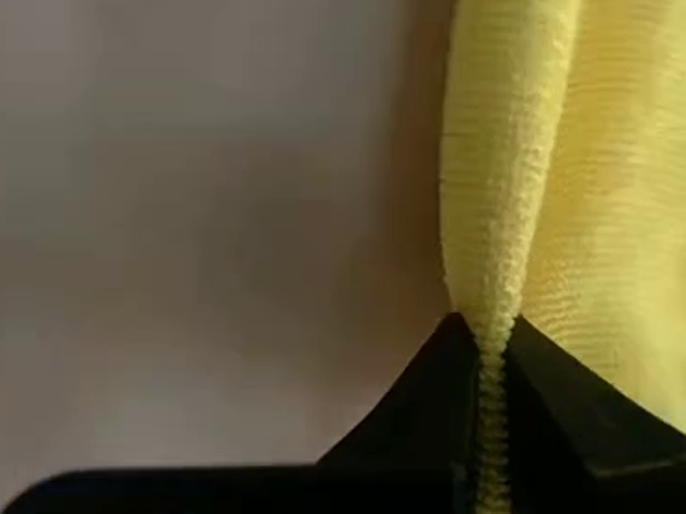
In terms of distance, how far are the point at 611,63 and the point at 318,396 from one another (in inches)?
3.71

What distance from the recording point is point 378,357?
0.423 ft

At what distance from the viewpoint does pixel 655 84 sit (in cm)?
12.4

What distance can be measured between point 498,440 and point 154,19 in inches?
3.71

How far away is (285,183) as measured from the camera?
12.1 cm

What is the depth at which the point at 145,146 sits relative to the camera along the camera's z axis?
11.5cm

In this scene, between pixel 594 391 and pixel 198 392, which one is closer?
pixel 594 391

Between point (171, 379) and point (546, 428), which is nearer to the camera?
point (546, 428)

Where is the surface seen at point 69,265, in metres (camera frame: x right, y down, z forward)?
(-0.048, 0.001, 0.115)

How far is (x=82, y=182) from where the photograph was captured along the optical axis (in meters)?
0.114

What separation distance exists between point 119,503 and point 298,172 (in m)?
0.089

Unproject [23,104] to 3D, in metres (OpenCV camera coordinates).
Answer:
(-0.054, -0.026, 0.110)

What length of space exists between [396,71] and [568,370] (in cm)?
7.2

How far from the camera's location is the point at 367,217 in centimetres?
12.5

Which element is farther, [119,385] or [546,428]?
[119,385]

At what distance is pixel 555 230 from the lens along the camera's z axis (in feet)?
0.391

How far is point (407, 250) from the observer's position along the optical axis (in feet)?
0.418

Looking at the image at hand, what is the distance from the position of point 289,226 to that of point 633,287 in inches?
3.06

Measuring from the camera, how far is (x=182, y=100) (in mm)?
115

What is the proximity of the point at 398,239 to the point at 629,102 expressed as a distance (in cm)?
5.9

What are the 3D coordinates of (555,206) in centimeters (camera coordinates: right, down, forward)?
(4.4, -1.0, 11.9)
